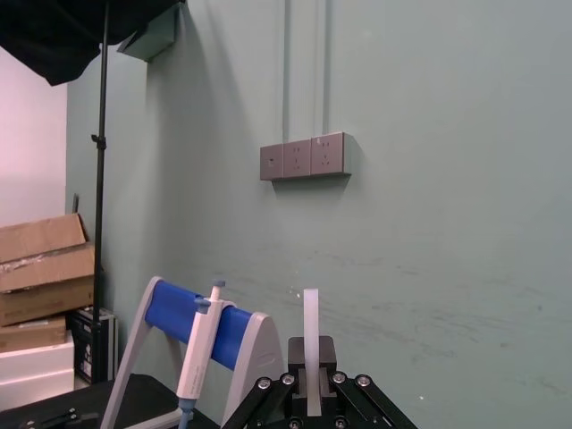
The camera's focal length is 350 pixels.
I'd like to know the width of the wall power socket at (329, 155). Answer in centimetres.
About 8.7 centimetres
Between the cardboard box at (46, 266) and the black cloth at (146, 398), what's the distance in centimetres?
About 114.4 centimetres
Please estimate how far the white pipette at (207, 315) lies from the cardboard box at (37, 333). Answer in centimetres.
About 148.3 centimetres
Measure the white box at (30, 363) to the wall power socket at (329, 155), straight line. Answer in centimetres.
About 152.8 centimetres
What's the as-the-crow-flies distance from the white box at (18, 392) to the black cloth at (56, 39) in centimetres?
About 135.5 centimetres
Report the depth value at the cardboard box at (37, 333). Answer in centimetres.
About 148.9 centimetres
